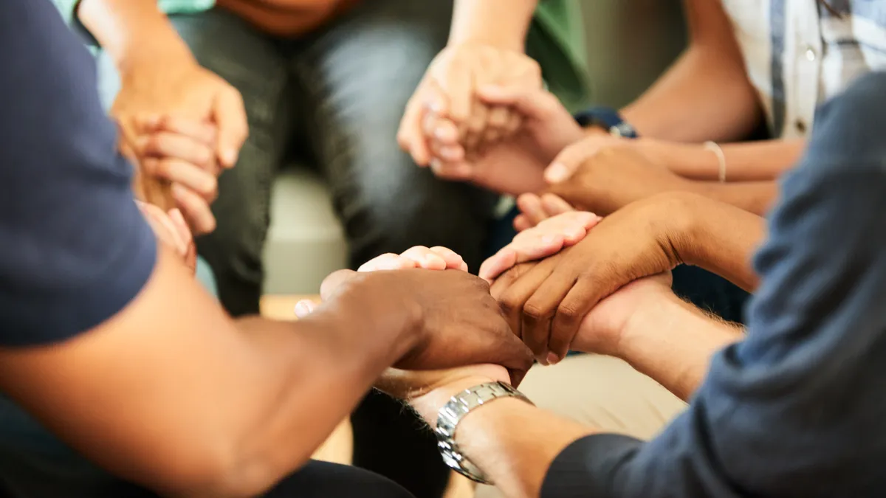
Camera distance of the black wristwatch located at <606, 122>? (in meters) 1.110m
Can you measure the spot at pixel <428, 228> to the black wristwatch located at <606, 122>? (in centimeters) 20.1cm
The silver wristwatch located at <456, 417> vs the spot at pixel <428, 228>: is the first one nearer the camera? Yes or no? yes
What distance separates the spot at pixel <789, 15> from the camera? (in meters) 1.057m
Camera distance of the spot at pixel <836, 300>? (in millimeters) 587mm
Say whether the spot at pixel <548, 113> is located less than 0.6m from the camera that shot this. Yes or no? no
